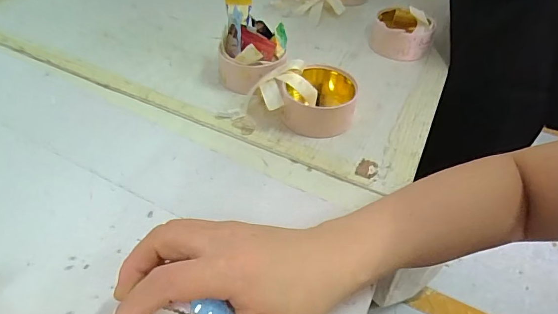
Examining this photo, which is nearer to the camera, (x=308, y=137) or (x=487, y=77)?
(x=308, y=137)

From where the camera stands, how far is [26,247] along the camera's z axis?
1.035 feet

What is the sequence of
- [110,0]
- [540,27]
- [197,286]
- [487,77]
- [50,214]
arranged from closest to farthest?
[197,286] → [50,214] → [540,27] → [487,77] → [110,0]

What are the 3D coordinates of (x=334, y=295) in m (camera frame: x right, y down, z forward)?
(0.034, 0.085, 0.244)

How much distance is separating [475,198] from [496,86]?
312mm

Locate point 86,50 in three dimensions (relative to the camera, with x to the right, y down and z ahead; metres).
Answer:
(-0.262, -0.145, 0.518)

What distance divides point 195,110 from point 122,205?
5.74 inches

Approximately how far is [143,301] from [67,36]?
471mm

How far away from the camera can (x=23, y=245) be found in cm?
31.7

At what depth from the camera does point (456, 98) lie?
58.0cm

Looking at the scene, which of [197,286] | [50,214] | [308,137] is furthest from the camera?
[308,137]

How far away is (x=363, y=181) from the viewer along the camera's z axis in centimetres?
38.9

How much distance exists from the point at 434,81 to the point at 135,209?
39.4cm

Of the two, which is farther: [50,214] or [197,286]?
[50,214]

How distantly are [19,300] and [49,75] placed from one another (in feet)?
0.980

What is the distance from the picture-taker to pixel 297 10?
0.630 metres

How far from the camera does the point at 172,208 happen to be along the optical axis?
35.3cm

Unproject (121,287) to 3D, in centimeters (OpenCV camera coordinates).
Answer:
(-9.6, 8.0, 23.8)

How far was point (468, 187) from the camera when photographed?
12.71 inches

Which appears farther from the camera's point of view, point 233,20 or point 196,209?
point 233,20

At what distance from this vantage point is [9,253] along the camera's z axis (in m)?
0.311

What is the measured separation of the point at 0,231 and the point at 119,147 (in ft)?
0.414

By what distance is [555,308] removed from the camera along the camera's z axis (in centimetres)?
105.5
